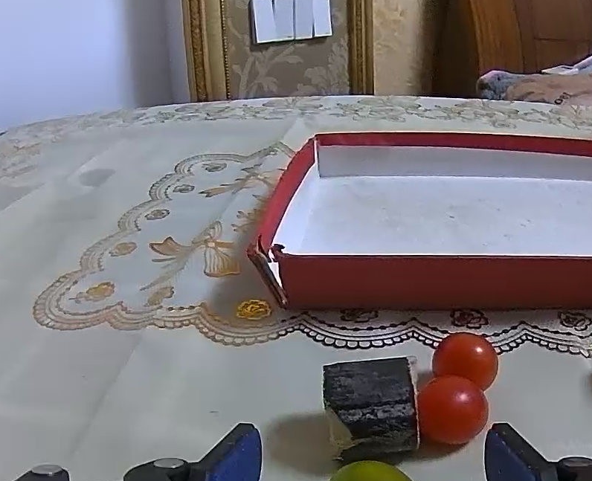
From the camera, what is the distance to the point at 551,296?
24.8cm

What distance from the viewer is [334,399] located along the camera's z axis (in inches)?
6.89

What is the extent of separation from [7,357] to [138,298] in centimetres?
8.1

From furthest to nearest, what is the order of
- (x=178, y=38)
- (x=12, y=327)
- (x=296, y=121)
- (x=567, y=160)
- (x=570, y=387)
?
(x=178, y=38) → (x=296, y=121) → (x=567, y=160) → (x=12, y=327) → (x=570, y=387)

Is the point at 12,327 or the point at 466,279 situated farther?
the point at 12,327

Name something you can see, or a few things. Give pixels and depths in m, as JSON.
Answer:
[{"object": "lacy embroidered tablecloth", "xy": [81, 282], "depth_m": 0.322}, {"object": "carved wooden headboard", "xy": [558, 7], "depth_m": 1.391}, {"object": "white wall switch panel", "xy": [290, 18], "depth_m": 1.040}]

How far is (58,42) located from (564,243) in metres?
0.911

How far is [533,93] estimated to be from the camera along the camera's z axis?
1.130 metres

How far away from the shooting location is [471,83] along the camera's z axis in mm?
1248

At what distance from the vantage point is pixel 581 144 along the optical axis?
0.399 meters

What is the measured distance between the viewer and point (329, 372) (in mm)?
184

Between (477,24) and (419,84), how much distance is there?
0.212 m

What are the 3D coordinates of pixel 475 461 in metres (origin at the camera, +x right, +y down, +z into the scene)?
(0.062, 0.078, 0.178)

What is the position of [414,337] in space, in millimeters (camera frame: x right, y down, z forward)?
(54, 44, 249)

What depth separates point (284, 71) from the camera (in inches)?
42.51

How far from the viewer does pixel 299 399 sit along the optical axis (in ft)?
0.713

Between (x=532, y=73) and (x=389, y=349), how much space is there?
1345mm

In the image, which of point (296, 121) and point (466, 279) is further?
point (296, 121)
